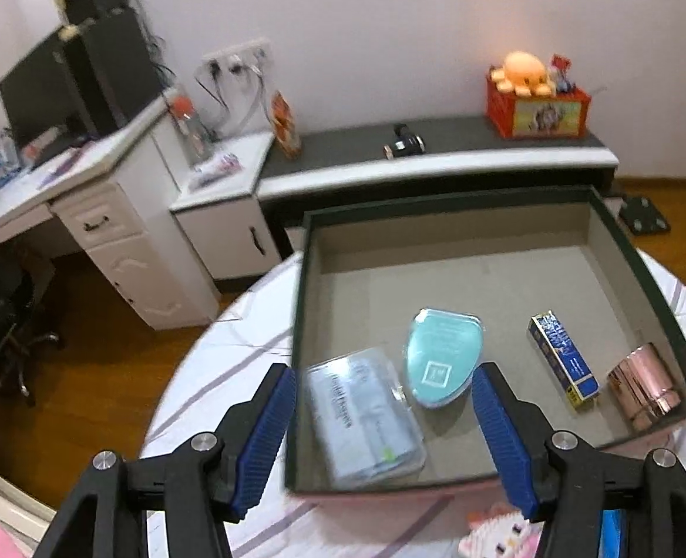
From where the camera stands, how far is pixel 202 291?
4.071ft

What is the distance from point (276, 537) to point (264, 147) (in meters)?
1.18

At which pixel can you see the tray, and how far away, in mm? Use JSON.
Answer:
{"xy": [648, 277], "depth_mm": 209}

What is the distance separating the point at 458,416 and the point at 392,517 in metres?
0.09

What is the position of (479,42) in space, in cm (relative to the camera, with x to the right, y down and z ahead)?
(44.5, -81.3, 97.9)

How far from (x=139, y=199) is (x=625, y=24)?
1802 millimetres

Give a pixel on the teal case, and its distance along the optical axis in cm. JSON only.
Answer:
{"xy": [443, 358], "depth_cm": 22.8}

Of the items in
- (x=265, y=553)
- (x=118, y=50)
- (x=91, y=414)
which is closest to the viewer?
(x=265, y=553)

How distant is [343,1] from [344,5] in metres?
0.02

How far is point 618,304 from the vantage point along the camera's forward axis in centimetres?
25.1

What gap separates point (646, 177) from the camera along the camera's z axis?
128.9cm

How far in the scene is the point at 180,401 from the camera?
0.28 meters

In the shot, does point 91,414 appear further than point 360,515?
Yes

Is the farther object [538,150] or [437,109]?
[437,109]

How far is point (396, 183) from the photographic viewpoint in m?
1.01

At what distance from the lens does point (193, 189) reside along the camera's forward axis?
1.10 metres

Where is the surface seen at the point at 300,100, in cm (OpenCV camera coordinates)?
(-16.3, -63.1, 117.7)

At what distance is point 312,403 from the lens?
8.99 inches

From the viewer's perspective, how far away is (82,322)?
4.779ft
